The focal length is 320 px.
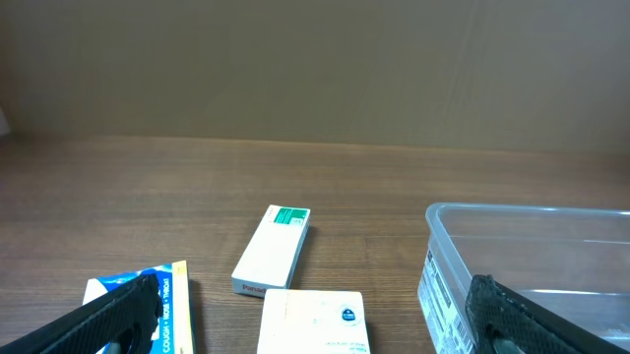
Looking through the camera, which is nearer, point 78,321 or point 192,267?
point 78,321

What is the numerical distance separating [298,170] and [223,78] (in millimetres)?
214

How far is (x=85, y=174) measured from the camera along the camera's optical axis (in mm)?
478

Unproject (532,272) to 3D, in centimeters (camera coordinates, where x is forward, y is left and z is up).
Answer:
(31.2, -21.3, -9.3)

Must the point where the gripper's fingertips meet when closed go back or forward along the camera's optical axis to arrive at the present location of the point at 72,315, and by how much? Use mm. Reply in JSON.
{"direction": "back", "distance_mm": 28}

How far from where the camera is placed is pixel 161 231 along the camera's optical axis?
1.224 feet

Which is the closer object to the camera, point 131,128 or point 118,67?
point 118,67

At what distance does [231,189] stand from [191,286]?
180mm

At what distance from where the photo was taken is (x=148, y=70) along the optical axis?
549mm

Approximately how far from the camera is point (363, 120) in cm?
60.3

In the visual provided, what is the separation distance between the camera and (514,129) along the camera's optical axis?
0.618 meters

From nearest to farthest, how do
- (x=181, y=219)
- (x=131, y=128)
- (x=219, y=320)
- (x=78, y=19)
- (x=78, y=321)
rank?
(x=78, y=321) < (x=219, y=320) < (x=181, y=219) < (x=78, y=19) < (x=131, y=128)

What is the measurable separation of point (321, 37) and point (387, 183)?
0.263 metres

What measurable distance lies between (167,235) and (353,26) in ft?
1.380

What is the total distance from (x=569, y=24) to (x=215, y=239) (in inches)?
25.48

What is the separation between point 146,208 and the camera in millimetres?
410

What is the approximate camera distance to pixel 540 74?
565 millimetres

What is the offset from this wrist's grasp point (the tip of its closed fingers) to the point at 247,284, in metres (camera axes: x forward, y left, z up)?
(0.195, 0.061, -0.063)

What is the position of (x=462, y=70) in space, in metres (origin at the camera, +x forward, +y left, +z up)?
(0.559, -0.258, 0.190)

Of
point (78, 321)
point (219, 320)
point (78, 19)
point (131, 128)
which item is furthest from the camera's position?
point (131, 128)

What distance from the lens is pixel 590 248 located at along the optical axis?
0.973ft

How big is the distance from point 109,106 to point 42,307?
412 mm

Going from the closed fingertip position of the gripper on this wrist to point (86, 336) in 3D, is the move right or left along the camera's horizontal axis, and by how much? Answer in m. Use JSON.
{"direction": "left", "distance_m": 0.047}

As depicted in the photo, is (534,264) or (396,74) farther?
(396,74)

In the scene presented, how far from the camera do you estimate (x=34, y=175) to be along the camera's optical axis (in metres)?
0.468

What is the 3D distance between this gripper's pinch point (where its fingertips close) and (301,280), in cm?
23.6

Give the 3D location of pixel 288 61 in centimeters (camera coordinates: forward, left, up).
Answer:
(54.6, 4.6, 20.0)
